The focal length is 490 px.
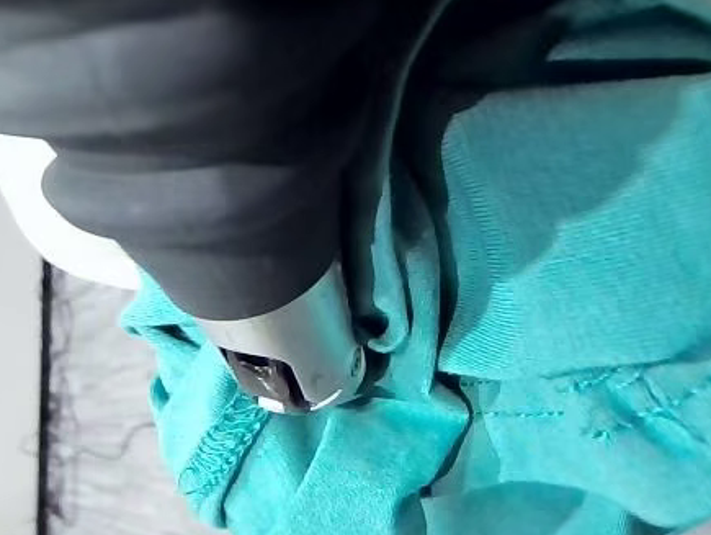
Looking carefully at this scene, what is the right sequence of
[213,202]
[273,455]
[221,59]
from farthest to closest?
1. [273,455]
2. [213,202]
3. [221,59]

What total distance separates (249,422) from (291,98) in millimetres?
84

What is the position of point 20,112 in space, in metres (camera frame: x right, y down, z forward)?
(-0.052, -0.024, 0.077)

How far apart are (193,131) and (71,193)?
34mm

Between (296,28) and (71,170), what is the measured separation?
47mm

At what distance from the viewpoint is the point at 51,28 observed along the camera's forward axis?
7.1 cm

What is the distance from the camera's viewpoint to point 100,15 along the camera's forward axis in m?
0.069

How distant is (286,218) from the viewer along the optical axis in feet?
0.254

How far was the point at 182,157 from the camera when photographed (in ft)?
0.268

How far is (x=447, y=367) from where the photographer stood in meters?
0.098

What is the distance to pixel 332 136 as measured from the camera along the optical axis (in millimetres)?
74

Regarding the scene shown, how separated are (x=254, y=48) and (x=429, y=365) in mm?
70

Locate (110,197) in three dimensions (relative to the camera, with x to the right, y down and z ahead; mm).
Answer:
(-42, -12, 86)

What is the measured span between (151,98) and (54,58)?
0.90 inches

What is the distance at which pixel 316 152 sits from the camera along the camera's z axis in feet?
0.239

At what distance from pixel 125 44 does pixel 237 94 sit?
0.061ft

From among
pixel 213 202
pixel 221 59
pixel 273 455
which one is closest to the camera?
pixel 221 59

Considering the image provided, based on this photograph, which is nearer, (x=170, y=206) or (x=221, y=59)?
(x=221, y=59)

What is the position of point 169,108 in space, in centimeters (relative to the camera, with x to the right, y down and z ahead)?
(-2.3, -2.0, 6.2)

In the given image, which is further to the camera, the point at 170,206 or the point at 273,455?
the point at 273,455

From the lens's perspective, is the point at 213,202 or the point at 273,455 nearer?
the point at 213,202

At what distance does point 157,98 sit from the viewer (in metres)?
0.062

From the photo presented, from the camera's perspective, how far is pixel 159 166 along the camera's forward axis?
83mm
